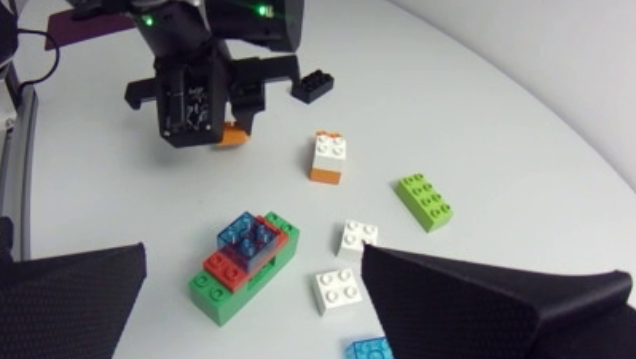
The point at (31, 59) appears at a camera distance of 50.0 cm.
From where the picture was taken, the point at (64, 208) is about 30.5 cm away.
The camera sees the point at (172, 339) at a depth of 24.6 cm.
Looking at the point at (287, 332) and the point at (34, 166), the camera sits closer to the point at (287, 332).
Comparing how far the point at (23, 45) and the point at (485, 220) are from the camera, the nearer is the point at (485, 220).
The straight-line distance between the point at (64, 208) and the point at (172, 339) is 18.5 cm.
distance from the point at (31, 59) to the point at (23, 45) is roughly 10.3 cm
